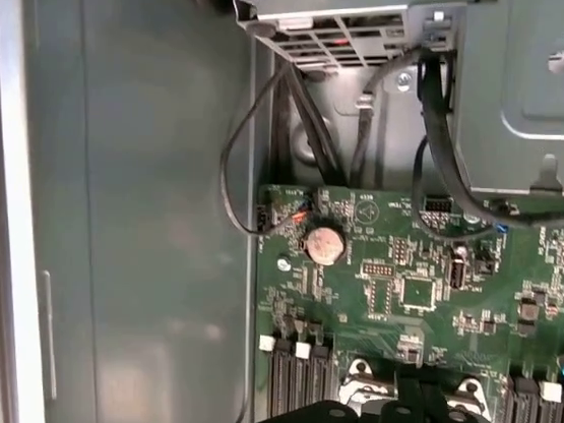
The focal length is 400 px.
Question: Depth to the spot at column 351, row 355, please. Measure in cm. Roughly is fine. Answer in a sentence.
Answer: The camera sees the spot at column 351, row 355 at a depth of 22 centimeters.

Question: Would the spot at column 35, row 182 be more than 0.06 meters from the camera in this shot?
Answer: yep

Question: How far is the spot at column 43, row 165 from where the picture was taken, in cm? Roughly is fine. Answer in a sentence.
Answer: The camera is separated from the spot at column 43, row 165 by 9 centimeters.

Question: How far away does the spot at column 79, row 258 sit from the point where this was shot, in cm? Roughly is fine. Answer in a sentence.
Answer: The estimated depth of the spot at column 79, row 258 from the camera is 10 centimeters.

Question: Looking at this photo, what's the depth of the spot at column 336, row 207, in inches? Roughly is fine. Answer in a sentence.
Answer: Along the camera's viewing axis, the spot at column 336, row 207 is 8 inches out.

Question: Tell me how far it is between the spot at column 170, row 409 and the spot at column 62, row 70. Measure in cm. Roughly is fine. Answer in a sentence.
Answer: From the spot at column 170, row 409 to the spot at column 62, row 70 it is 12 centimeters.

